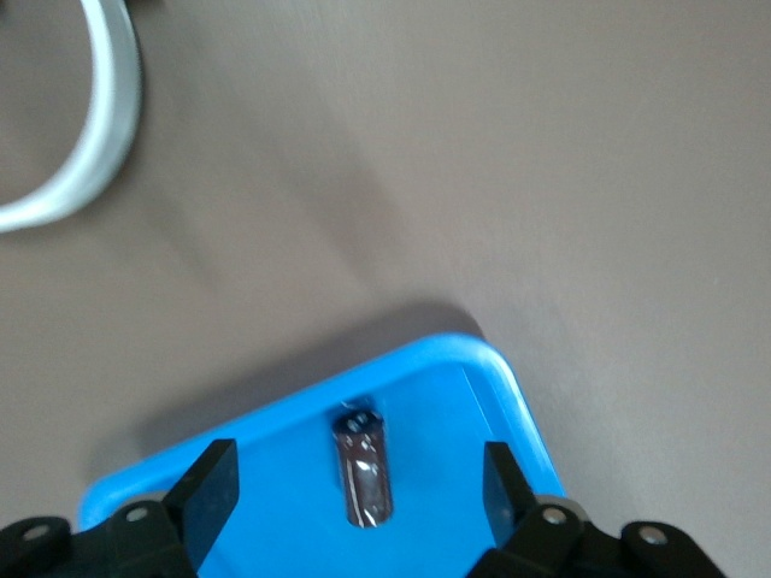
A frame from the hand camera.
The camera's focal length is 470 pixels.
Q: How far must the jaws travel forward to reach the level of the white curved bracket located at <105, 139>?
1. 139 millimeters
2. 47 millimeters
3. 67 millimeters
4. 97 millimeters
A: 3
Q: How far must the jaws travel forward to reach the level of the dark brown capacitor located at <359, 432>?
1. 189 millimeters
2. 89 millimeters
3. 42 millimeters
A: 2
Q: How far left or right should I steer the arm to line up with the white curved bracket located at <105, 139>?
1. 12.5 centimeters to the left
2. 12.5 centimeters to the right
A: 1
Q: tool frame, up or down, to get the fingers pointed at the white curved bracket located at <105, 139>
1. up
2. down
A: 1
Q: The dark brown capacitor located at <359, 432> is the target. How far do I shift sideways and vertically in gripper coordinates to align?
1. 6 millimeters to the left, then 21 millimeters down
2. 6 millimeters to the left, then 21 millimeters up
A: 1
